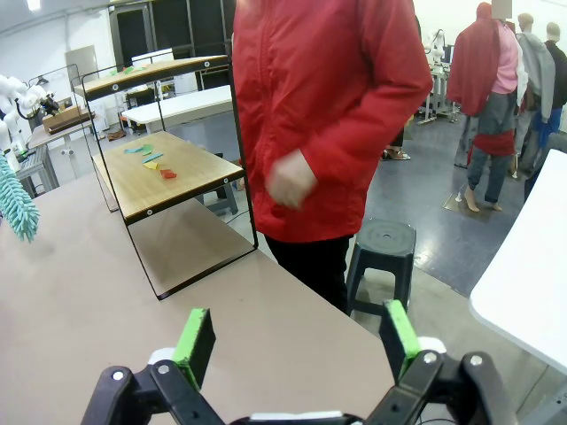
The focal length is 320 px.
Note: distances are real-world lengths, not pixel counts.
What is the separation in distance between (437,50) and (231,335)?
15.709 ft

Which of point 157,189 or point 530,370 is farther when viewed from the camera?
point 530,370

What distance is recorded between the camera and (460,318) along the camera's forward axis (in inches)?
52.24

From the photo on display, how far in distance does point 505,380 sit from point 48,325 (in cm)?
154.2

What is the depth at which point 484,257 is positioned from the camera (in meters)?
1.701

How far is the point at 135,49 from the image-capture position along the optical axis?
4993 mm

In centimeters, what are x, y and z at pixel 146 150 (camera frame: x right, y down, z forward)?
(-30.4, -15.6, 64.9)

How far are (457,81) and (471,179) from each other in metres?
0.720

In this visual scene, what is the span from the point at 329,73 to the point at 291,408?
49.4 cm

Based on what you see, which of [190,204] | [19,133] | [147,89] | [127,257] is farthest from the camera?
[147,89]

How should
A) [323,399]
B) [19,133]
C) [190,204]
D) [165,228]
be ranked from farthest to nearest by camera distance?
[19,133] > [190,204] > [165,228] > [323,399]

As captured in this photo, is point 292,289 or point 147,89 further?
point 147,89

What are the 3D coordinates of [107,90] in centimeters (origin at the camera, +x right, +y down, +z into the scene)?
(-21.3, -15.7, 32.2)

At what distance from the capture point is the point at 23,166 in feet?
5.815

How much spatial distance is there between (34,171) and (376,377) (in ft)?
7.867

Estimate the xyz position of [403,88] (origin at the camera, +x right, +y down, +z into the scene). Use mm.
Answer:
(189, -208, 450)

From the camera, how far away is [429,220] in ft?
6.860

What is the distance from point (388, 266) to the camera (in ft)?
4.147

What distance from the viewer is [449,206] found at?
2.214 meters

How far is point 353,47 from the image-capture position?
46.5 centimetres

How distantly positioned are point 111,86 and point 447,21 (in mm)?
4868

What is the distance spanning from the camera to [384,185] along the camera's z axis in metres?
2.579

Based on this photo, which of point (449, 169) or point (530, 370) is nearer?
point (530, 370)
